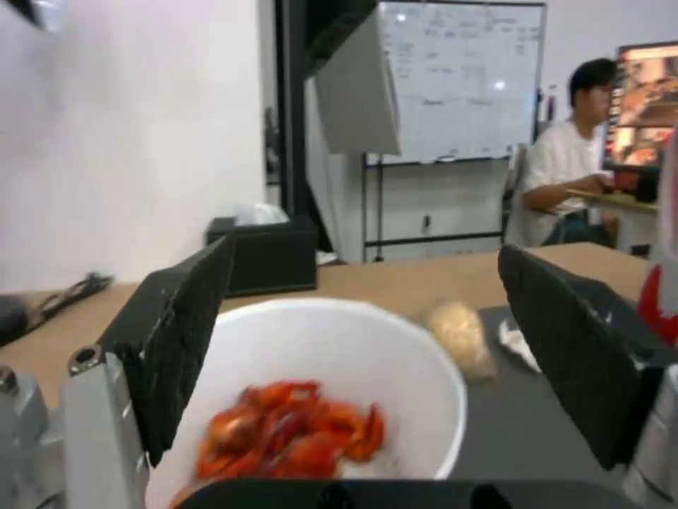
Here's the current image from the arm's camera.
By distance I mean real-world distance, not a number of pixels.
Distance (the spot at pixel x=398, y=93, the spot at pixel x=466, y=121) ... 0.7 m
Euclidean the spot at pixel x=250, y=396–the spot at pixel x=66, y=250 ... 0.6 m
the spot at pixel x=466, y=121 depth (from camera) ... 3.1 m
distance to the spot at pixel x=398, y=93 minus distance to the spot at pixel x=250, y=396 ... 2.5 m
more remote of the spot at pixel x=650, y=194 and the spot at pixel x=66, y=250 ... the spot at pixel x=650, y=194
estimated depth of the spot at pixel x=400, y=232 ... 3.2 m
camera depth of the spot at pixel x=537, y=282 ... 0.1 m
